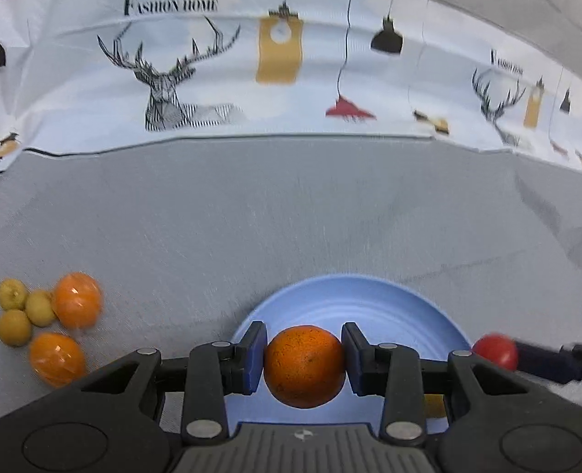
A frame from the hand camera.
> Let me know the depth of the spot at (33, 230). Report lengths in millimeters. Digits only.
241
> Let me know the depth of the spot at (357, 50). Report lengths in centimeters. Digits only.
45.5
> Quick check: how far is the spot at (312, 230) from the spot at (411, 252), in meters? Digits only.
0.099
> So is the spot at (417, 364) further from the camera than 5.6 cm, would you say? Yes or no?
Yes.
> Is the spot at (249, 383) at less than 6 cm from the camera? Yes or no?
No.
